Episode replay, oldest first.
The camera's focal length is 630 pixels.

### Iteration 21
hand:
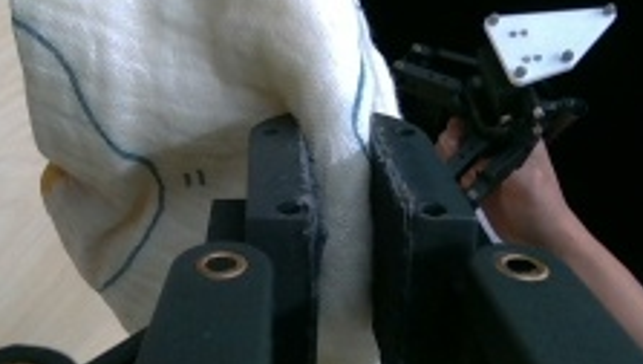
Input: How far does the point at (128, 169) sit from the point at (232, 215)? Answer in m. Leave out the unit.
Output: 0.034
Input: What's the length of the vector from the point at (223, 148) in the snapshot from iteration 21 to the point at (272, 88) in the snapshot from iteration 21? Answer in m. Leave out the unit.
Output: 0.017

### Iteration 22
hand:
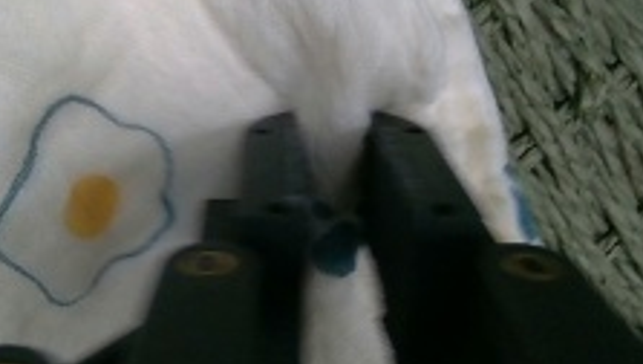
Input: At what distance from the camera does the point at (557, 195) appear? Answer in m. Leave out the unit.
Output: 0.124
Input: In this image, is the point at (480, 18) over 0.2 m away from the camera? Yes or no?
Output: no
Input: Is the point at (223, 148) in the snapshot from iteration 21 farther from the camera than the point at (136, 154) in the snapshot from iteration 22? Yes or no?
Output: yes
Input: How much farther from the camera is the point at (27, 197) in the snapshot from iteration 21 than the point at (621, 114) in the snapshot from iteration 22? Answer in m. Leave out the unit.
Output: 0.171
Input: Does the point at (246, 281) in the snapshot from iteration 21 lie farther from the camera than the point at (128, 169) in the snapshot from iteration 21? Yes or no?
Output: no
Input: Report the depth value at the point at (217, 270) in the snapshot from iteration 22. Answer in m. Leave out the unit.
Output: 0.070
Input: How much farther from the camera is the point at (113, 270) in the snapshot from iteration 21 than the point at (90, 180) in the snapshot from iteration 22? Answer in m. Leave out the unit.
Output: 0.039
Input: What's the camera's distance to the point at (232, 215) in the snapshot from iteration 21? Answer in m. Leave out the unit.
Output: 0.088
